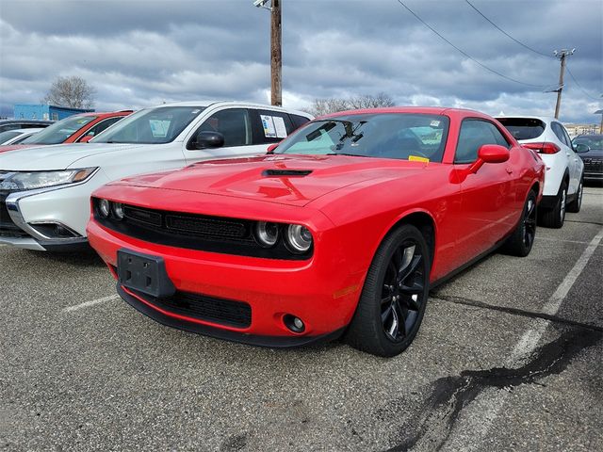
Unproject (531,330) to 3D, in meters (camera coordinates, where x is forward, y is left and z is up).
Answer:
(2.93, -1.43, -0.65)

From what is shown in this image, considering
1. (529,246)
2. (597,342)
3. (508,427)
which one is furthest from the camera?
(529,246)

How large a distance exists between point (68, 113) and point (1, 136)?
993 inches

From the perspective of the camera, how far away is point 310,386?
2287 millimetres

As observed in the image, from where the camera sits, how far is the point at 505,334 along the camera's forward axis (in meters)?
2.87

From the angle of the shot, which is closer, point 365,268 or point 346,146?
point 365,268

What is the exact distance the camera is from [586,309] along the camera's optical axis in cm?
334

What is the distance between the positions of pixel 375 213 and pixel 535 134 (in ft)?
17.0

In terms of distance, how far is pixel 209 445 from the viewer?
6.08 feet

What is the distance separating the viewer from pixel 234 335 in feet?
7.27

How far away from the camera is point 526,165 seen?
14.8 ft

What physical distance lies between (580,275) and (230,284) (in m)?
3.51

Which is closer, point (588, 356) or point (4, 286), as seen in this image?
point (588, 356)

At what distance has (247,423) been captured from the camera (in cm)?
200

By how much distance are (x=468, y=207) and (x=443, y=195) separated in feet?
1.46

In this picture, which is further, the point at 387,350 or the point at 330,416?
the point at 387,350

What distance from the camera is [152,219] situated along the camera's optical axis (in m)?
2.48

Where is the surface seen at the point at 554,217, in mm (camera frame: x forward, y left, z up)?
(6422, -3430, 121)

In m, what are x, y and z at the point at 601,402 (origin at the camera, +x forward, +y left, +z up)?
(2.14, -1.36, -0.80)

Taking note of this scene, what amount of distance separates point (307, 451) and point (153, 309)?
1134 mm

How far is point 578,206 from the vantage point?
8312 millimetres

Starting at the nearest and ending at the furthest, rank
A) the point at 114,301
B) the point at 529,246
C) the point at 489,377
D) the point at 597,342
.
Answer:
the point at 489,377, the point at 597,342, the point at 114,301, the point at 529,246

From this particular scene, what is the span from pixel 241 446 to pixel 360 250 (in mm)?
944
